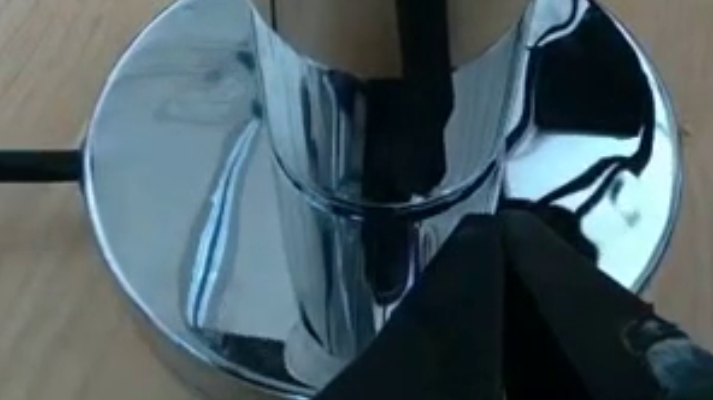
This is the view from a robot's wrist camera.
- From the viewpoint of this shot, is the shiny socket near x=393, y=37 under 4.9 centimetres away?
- no
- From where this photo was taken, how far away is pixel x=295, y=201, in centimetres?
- It's 12.7 centimetres away.
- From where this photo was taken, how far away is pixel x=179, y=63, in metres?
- About 0.151 metres from the camera.
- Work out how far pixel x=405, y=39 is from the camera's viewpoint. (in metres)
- It's roughly 0.094 metres from the lens.
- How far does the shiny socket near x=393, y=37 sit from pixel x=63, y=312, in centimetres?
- My estimate is 7.3 centimetres.
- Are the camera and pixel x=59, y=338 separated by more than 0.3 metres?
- no
